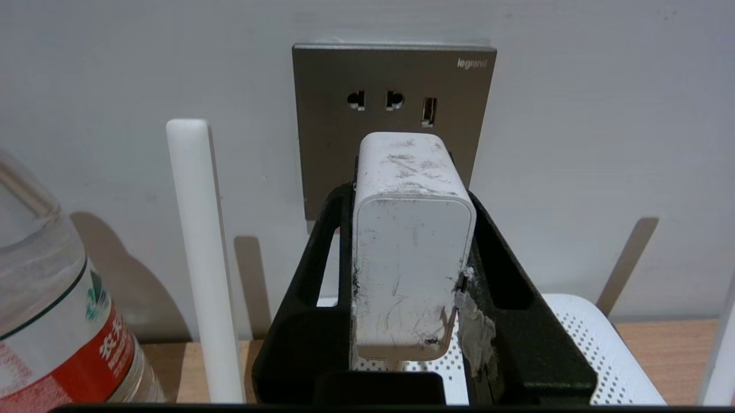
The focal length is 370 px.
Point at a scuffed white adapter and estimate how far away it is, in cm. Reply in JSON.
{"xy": [412, 246], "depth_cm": 9.2}
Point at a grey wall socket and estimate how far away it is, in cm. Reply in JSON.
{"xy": [394, 108], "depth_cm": 17.4}
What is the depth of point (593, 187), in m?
0.219
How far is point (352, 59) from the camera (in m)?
0.161
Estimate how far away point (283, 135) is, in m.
0.187
